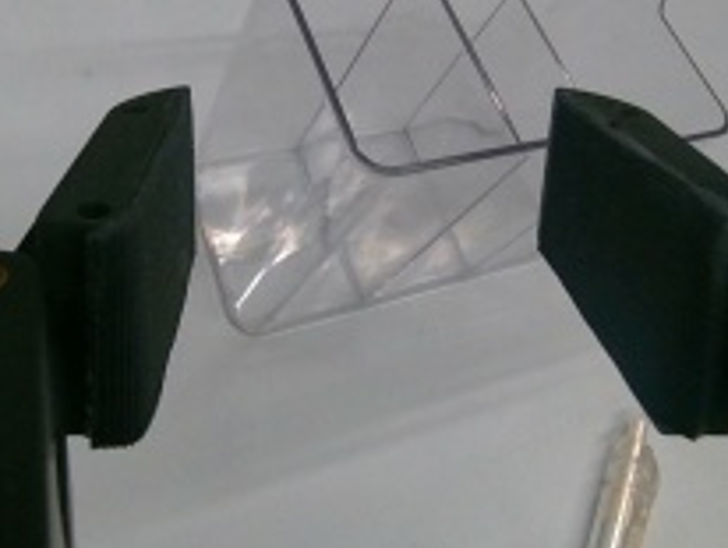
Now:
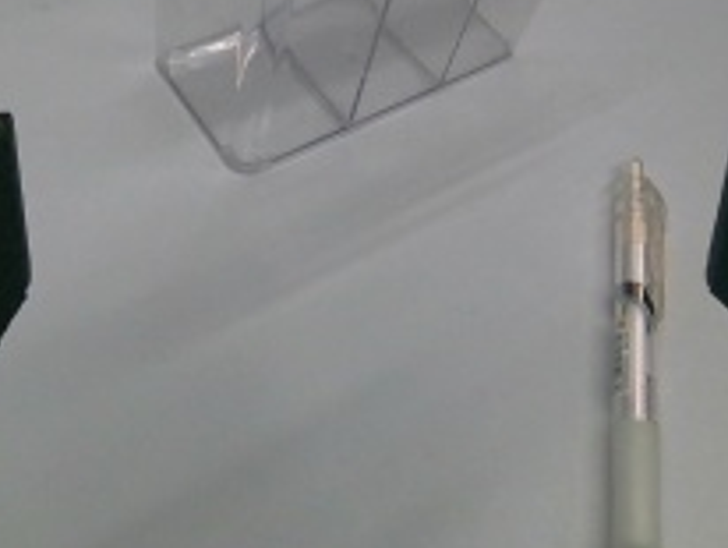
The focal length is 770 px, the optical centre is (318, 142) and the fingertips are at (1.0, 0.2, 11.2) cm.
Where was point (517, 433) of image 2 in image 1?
out of view
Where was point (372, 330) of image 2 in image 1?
out of view
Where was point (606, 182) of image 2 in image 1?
[605, 429]
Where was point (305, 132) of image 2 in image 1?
[319, 298]
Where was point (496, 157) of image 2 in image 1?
[503, 372]
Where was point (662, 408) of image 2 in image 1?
out of view
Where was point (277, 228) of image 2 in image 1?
[261, 402]
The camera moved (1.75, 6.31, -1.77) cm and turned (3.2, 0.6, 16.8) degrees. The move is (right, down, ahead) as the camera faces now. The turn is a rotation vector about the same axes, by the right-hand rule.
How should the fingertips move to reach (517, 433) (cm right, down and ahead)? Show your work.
In image 1: out of view, so can't triangulate
Depth ≈ 20.2 cm
Right of the camera = (x - centre x) · depth / focal length = (517 - 318) · 20.2 / 770 = 5.2 cm
Down from the camera = (y - centre y) · depth / focal length = (433 - 142) · 20.2 / 770 = 7.6 cm
From the fingertips = (right, down, depth) - fingertips = (5.2, 7.6, 20.2) - (1.0, 0.2, 11.2) = (4.2, 7.4, 9.0) cm
If I closed now, would that point be between the fingertips? no
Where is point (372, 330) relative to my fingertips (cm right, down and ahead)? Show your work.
In image 1: out of view, so can't triangulate
Depth ≈ 21.4 cm
Right of the camera = (x - centre x) · depth / focal length = (372 - 318) · 21.4 / 770 = 1.5 cm
Down from the camera = (y - centre y) · depth / focal length = (330 - 142) · 21.4 / 770 = 5.2 cm
From the fingertips = (right, down, depth) - fingertips = (1.5, 5.2, 21.4) - (1.0, 0.2, 11.2) = (0.5, 5.0, 10.2) cm
If I closed now, would that point be between the fingertips? no
